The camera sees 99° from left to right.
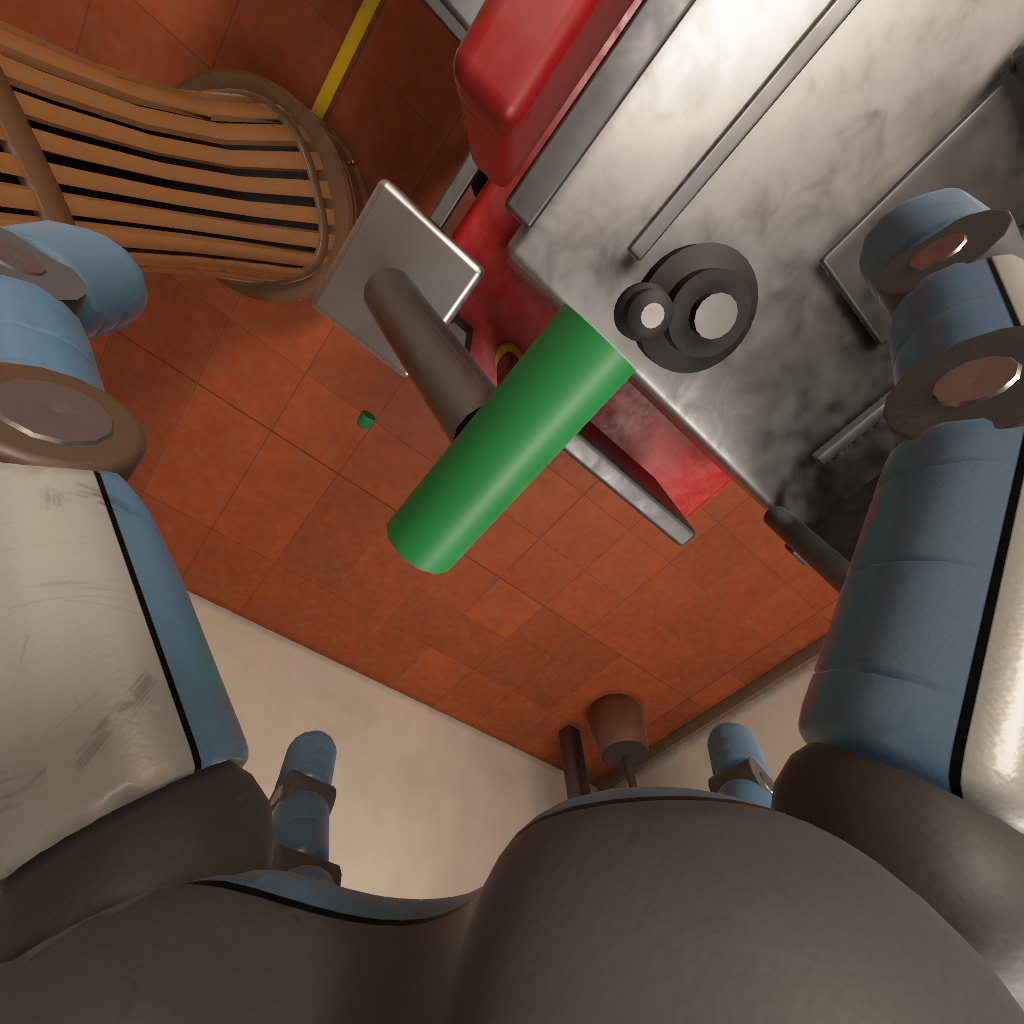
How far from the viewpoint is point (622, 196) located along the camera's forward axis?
1.919 feet

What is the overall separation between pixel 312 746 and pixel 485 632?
8.405ft

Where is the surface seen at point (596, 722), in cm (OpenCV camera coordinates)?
(56.1, 139.8, 289.8)

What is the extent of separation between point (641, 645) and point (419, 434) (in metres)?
1.89

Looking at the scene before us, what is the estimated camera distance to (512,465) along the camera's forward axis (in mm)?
256

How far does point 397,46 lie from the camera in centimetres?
140.6

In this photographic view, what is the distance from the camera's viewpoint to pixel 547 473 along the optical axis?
2163 mm

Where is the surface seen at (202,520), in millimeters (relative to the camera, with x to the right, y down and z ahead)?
(-1581, 43, 2228)

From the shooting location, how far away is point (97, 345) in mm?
1810

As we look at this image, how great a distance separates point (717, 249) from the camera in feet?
1.91

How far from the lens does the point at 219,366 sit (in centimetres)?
186.6

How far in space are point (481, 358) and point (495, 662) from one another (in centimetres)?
215.5

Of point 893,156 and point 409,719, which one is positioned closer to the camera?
point 893,156

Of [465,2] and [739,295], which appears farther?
[465,2]

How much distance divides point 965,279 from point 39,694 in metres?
0.14

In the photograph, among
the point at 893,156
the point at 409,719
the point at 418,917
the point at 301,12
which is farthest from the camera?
the point at 409,719

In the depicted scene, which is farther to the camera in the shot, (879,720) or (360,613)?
(360,613)

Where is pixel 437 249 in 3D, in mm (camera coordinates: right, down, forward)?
(-72, -253, 420)

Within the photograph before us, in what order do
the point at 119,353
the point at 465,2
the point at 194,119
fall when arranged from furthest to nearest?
the point at 119,353 → the point at 194,119 → the point at 465,2

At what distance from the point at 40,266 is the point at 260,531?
8.246 ft

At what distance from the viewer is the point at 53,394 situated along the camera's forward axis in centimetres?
6.4

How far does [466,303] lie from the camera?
107.5 cm

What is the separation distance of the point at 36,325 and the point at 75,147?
119.7cm
